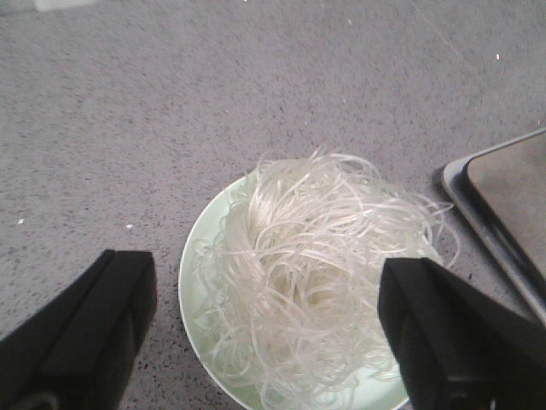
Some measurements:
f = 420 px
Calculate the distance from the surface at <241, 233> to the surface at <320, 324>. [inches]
Roughly 2.9 inches.
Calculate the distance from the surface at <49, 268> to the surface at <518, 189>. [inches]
Roughly 13.8 inches.
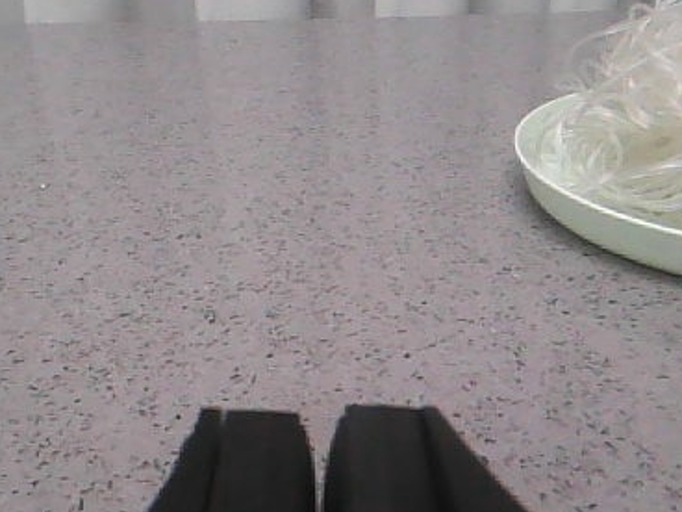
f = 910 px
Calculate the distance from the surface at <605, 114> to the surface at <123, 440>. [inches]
Roughly 8.8 inches.
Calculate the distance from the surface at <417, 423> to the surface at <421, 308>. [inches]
Roughly 7.2 inches.
